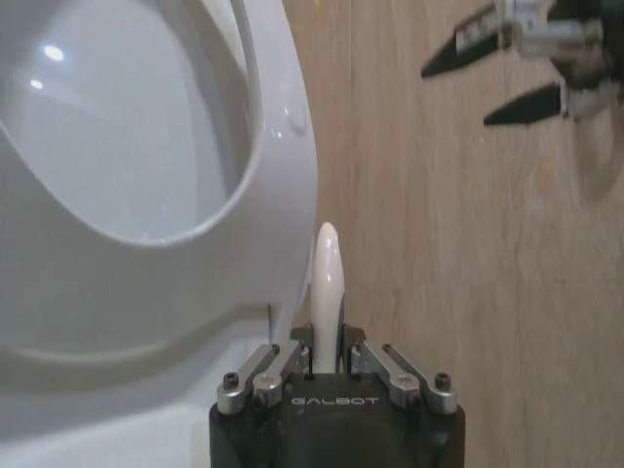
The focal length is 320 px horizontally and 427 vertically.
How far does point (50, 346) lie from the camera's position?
0.678 feet

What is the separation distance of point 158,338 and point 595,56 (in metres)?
0.341

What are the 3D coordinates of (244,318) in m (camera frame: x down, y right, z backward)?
(0.063, -0.074, -0.323)

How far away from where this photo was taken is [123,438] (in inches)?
9.31

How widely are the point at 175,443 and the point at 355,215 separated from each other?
19.40 inches

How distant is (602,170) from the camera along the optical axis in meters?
0.431

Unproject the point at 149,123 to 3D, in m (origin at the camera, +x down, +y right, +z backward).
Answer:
(-0.086, -0.171, -0.321)

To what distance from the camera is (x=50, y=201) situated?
18.2 centimetres

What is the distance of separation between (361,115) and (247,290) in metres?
0.486

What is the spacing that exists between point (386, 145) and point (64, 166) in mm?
534

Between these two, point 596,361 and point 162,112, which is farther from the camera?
point 596,361

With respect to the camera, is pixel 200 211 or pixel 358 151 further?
pixel 358 151

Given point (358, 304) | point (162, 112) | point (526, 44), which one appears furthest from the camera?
point (358, 304)

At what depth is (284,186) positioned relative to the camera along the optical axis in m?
0.316

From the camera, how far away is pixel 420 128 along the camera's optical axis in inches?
23.80

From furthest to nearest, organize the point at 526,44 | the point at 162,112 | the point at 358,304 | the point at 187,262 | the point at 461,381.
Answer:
1. the point at 358,304
2. the point at 461,381
3. the point at 162,112
4. the point at 187,262
5. the point at 526,44

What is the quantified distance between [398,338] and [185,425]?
407 mm

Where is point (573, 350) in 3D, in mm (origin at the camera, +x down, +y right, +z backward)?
(119, 355, -429)

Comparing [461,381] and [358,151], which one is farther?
[358,151]

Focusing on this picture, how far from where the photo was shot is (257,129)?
0.991 feet

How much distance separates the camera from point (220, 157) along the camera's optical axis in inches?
14.30

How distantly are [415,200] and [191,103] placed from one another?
411 mm

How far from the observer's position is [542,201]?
0.469m
